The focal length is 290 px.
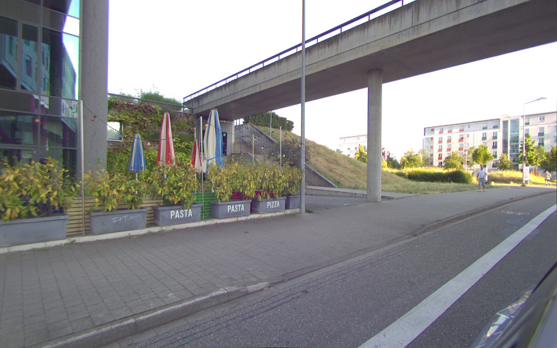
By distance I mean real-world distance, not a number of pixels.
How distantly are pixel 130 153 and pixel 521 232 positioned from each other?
16.3 m

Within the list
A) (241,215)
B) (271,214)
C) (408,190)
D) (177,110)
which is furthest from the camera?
(177,110)

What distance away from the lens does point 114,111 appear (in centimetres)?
1812

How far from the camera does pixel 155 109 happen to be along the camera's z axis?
19.6m

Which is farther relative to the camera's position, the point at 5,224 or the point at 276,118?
the point at 276,118

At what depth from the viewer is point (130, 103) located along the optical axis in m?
18.6

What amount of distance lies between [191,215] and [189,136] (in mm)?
15561

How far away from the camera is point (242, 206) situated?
7642 millimetres

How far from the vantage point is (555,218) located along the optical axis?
8.86 metres

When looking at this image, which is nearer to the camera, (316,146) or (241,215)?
(241,215)

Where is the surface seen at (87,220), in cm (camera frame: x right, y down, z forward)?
(-381, 97, 584)

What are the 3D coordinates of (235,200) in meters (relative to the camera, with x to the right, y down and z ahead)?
(-1.06, 0.79, 7.88)

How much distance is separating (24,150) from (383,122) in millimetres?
14736

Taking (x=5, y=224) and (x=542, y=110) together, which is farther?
(x=542, y=110)

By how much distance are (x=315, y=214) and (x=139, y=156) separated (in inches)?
437

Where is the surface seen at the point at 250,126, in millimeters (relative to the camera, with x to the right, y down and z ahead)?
(-2309, -4048, 27421)

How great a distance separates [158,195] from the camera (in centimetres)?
674

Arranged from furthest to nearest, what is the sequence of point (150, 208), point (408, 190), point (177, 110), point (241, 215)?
point (177, 110)
point (408, 190)
point (241, 215)
point (150, 208)

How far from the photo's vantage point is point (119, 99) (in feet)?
59.5

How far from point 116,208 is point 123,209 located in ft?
1.17

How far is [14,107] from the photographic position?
11200mm

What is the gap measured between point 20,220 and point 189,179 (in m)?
3.06

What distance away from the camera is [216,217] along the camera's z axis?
7.38m
